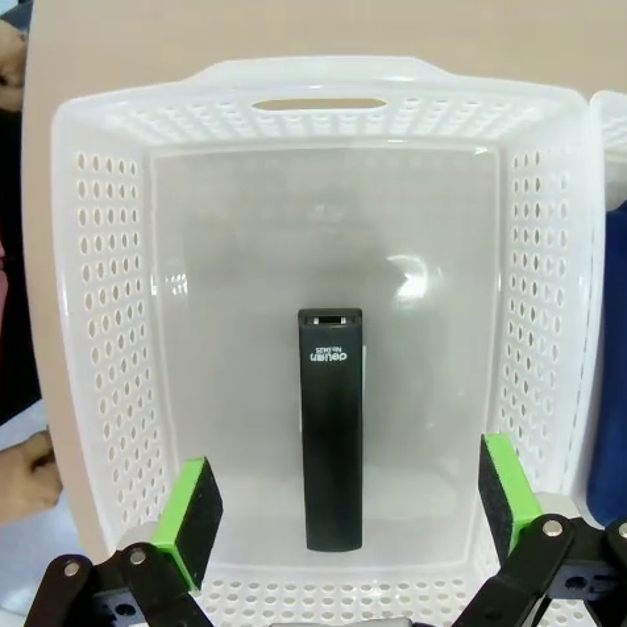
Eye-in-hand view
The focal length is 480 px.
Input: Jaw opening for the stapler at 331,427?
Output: 2.8 cm
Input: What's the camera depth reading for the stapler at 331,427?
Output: 21.4 cm
